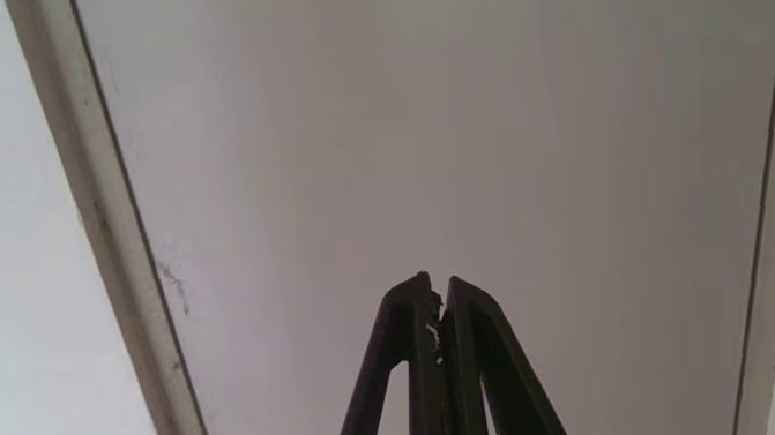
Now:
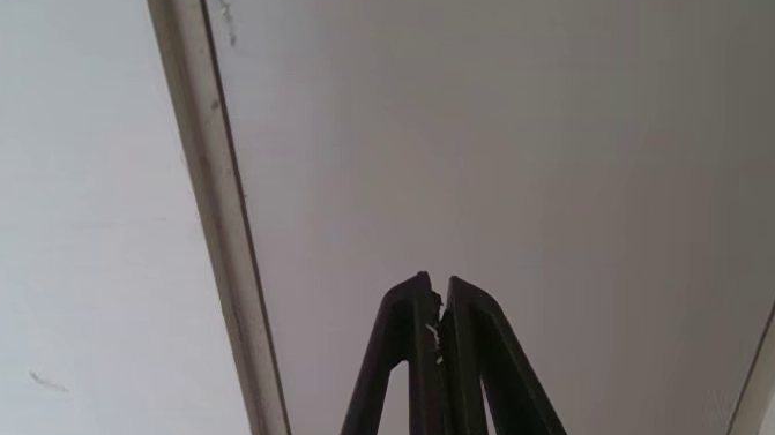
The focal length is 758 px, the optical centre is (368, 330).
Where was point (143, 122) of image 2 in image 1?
[108, 392]
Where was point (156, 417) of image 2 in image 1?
out of view
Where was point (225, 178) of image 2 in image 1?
[190, 428]
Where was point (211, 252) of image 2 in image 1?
out of view
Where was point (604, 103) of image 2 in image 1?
[533, 326]
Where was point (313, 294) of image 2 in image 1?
out of view
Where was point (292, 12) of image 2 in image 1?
[240, 282]
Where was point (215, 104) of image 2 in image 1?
[175, 365]
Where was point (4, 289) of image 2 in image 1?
out of view
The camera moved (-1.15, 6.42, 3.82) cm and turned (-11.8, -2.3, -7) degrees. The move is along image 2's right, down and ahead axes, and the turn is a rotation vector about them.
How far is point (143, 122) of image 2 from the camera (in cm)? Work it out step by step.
In image 1: (108, 392)
Lens distortion: small
With the camera's turn undone = (108, 392) rotated by (11.8, 2.3, 7) degrees = (143, 206)
Parallax in y = 206 - 122 = 84 px
Pixels from centre = 206 - 330 = -124 px
Depth = (focal length * move down - pixels from centre * move ahead) / parallax = (758 * 6.42 - (-124) * 3.82) / 84 = (4866.36 - (-473.68)) / 84 = 5340.04 / 84 = 63.6 cm
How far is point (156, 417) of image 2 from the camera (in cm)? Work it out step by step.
In image 1: out of view, so can't triangulate
Estimated depth ~ 87.6 cm
